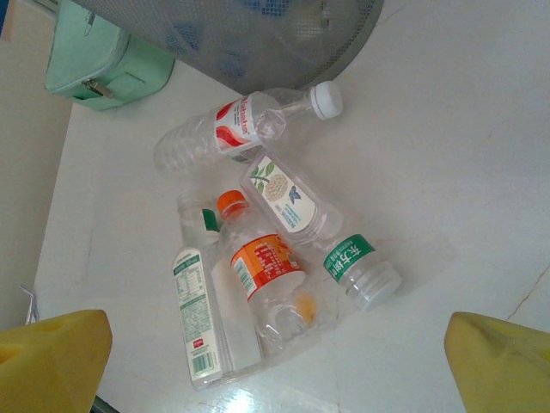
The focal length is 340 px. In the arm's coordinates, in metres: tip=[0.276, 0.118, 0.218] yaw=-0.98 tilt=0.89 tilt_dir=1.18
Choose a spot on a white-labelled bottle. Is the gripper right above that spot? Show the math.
White-labelled bottle: at (196, 327)
Going straight down, the gripper lands at: (427, 303)
Gap right in the image ≈ -0.186 m
Gap up in the image ≈ -0.024 m
Image right, in the arm's axes = (cos(yaw), sin(yaw)) = (cos(-0.98), sin(-0.98)) = (0.557, -0.830)
Image up, in the arm's axes = (-sin(yaw), cos(yaw)) = (0.830, 0.557)
Move = gap right · image right + gap up · image up = -0.186 · (0.557, -0.830) + (-0.024) · (0.830, 0.557) = (-0.124, 0.141) m
Goal = tip + move = (0.276, 0.118) + (-0.124, 0.141) = (0.152, 0.259) m
Length of the move = √((-0.124)² + 0.141²) = 0.188 m
Lined up (within 0.02 m)? 0.188 ≥ 0.02, so no
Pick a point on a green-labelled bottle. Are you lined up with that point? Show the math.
Green-labelled bottle: at (348, 258)
Going straight down, the gripper lands at: (427, 303)
Gap right in the image ≈ -0.043 m
Gap up in the image ≈ 0.033 m
Image right, in the arm's axes = (cos(yaw), sin(yaw)) = (cos(-0.98), sin(-0.98)) = (0.557, -0.830)
Image up, in the arm's axes = (-sin(yaw), cos(yaw)) = (0.830, 0.557)
Move = gap right · image right + gap up · image up = -0.043 · (0.557, -0.830) + 0.033 · (0.830, 0.557) = (0.003, 0.054) m
Goal = tip + move = (0.276, 0.118) + (0.003, 0.054) = (0.279, 0.172) m
Length of the move = √(0.003² + 0.054²) = 0.054 m
Lined up (within 0.02 m)? 0.054 ≥ 0.02, so no
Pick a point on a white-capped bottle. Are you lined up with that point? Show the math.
White-capped bottle: at (236, 127)
Going straight down, the gripper lands at: (427, 303)
Gap right in the image ≈ -0.142 m
Gap up in the image ≈ 0.160 m
Image right, in the arm's axes = (cos(yaw), sin(yaw)) = (cos(-0.98), sin(-0.98)) = (0.557, -0.830)
Image up, in the arm's axes = (-sin(yaw), cos(yaw)) = (0.830, 0.557)
Move = gap right · image right + gap up · image up = -0.142 · (0.557, -0.830) + 0.160 · (0.830, 0.557) = (0.054, 0.207) m
Goal = tip + move = (0.276, 0.118) + (0.054, 0.207) = (0.330, 0.325) m
Length of the move = √(0.054² + 0.207²) = 0.214 m
Lined up (within 0.02 m)? 0.214 ≥ 0.02, so no
